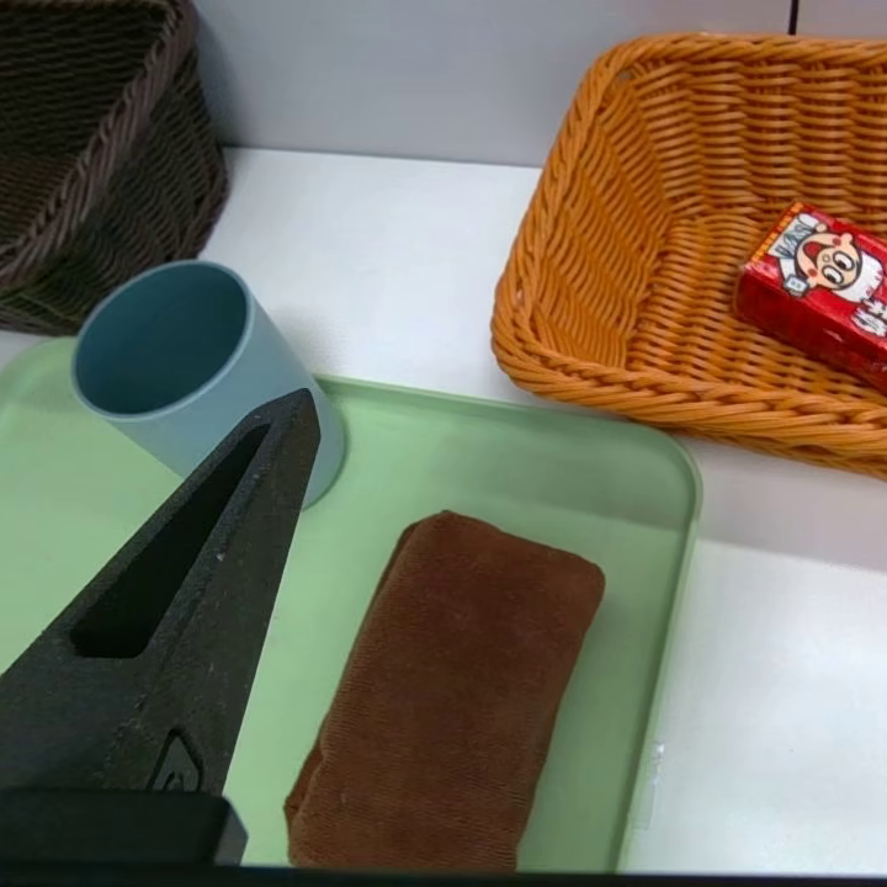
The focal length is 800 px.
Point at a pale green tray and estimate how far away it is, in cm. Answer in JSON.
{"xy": [46, 488], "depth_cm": 40.3}
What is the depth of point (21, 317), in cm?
41.6
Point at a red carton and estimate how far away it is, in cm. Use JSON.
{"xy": [839, 293], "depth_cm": 33.4}
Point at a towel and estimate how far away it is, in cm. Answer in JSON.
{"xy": [413, 792], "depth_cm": 25.1}
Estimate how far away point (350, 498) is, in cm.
37.2
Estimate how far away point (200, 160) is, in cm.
45.1
